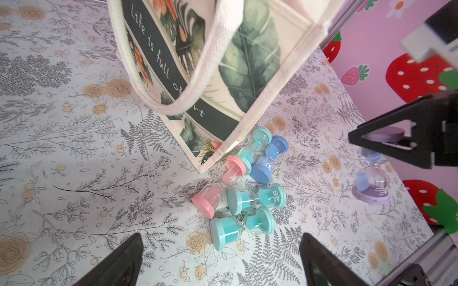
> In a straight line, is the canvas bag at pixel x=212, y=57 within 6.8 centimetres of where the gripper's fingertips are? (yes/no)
no
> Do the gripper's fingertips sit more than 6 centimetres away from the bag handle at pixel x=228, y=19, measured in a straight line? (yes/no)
yes
